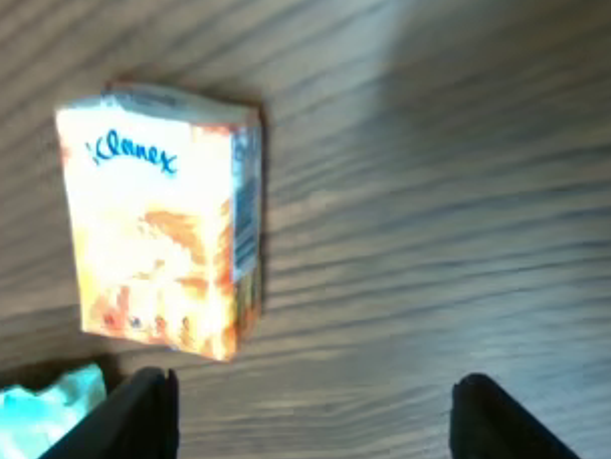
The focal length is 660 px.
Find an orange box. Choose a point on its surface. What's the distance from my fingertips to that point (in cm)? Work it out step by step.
Where the fingertips would meet: at (319, 404), depth ~ 9.5 cm
Orange box: at (161, 145), depth ~ 17.3 cm
Ahead = object depth - fingertip depth = 17.3 - 9.5 = 7.8 cm
Right of the fingertips ~ -4.2 cm
Down from the fingertips ~ -4.0 cm
Straight-line distance = sqrt(ahead**2 + right**2 + down**2) = sqrt(7.8**2 + (-4.2)**2 + (-4.0)**2) = 9.7 cm
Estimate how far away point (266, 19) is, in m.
0.179
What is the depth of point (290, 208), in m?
0.198
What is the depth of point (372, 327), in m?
0.206
